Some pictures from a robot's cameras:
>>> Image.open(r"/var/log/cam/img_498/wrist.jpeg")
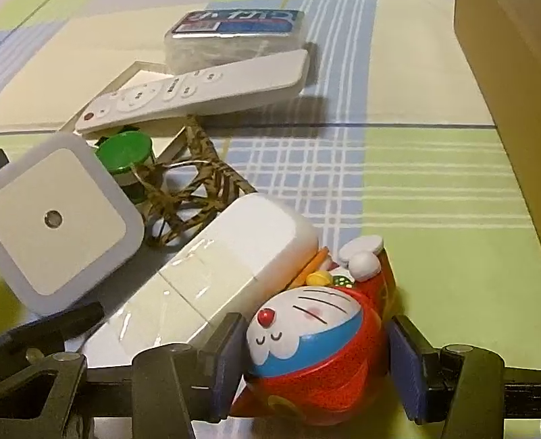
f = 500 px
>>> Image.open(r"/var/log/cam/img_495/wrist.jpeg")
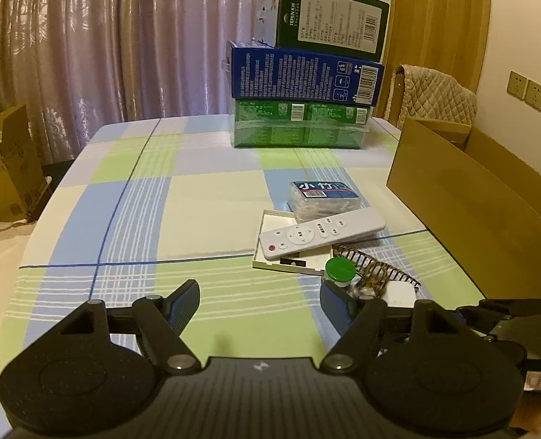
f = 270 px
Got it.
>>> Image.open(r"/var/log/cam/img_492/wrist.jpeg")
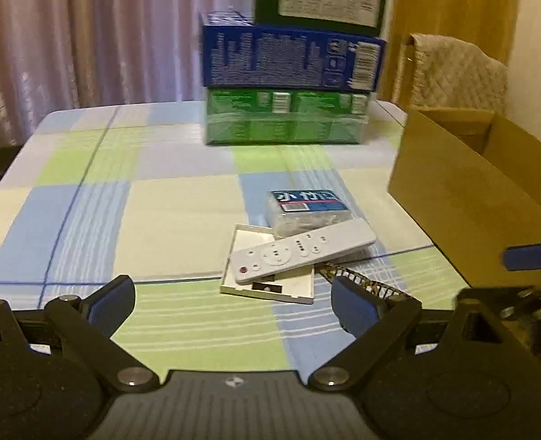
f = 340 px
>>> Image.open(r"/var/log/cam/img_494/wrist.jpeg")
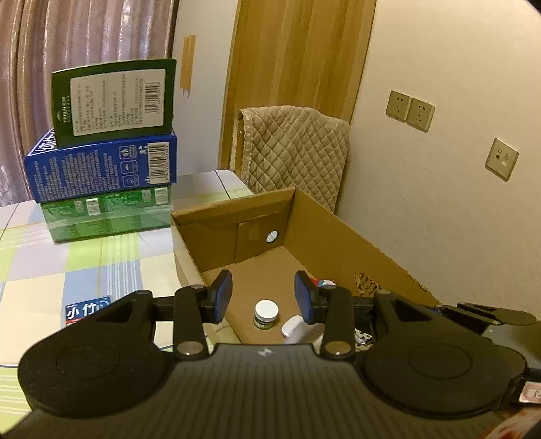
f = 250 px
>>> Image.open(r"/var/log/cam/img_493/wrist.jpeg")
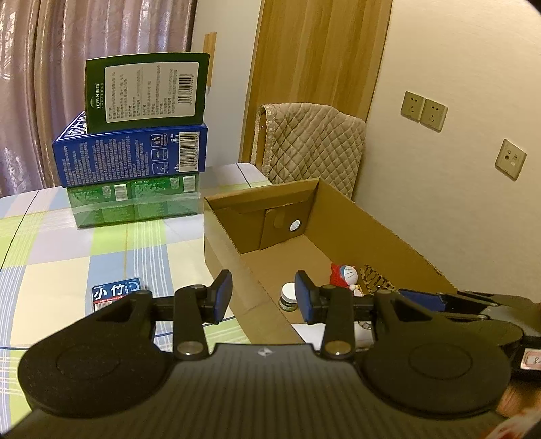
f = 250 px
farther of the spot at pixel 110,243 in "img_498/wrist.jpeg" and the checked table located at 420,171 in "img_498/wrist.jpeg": the checked table located at 420,171 in "img_498/wrist.jpeg"
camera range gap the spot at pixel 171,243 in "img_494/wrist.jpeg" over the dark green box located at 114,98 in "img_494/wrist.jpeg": 5.6 inches
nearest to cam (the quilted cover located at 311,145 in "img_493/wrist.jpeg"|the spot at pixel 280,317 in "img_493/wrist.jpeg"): the spot at pixel 280,317 in "img_493/wrist.jpeg"
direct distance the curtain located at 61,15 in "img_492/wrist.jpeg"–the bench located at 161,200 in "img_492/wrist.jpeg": 47.9 inches
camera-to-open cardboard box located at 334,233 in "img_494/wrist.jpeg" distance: 14.2 inches
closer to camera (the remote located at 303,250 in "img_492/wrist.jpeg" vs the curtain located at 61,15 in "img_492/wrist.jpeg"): the remote
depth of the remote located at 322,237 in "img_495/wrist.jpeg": 11.4 inches
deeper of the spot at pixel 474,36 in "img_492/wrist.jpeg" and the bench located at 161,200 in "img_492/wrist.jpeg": the spot at pixel 474,36 in "img_492/wrist.jpeg"
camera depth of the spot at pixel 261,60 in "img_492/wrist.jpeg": 16.9 inches
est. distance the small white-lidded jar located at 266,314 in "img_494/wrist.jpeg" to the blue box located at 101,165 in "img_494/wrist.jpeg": 13.4 inches
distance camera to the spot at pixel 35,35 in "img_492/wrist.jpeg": 39.4 inches
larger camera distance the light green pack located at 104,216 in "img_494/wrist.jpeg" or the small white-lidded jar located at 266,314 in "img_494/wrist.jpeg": the light green pack
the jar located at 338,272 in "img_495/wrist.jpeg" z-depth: 9.5 inches
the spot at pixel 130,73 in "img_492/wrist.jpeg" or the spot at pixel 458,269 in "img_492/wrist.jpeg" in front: the spot at pixel 458,269 in "img_492/wrist.jpeg"
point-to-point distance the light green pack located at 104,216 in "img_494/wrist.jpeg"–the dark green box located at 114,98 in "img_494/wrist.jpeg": 8.2 inches
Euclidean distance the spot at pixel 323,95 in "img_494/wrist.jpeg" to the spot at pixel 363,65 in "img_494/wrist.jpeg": 8.8 inches
